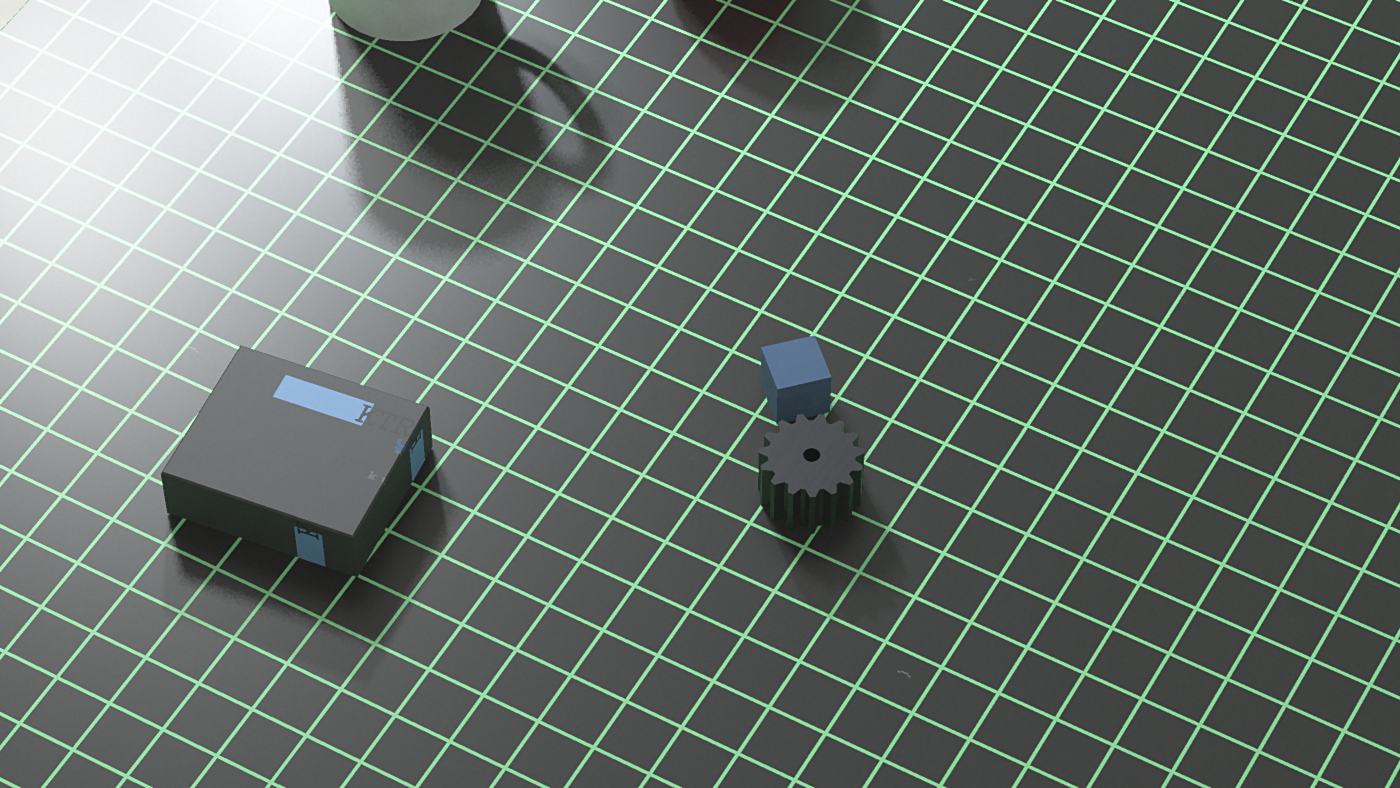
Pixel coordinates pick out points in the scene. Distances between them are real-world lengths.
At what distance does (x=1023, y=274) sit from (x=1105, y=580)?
157mm

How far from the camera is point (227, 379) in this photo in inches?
64.21

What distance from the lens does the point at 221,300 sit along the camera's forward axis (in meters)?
1.69

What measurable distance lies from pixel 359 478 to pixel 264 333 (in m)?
0.11

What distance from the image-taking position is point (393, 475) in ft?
5.27

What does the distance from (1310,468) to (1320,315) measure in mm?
80

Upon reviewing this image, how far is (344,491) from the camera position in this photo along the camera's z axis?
5.237ft

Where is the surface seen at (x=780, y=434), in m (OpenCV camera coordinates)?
(0.031, 0.016, 1.618)

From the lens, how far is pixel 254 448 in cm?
160.9

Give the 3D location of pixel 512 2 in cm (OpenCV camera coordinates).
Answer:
(-8.1, -17.0, 179.8)

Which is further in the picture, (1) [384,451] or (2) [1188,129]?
(2) [1188,129]

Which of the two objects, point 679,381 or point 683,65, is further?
point 683,65

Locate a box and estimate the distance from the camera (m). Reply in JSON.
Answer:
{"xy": [297, 460], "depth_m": 1.606}

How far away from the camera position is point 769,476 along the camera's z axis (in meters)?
1.61

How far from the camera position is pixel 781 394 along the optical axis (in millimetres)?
1637

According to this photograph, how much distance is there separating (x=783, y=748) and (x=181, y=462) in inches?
10.25

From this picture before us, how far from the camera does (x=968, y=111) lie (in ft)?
5.77
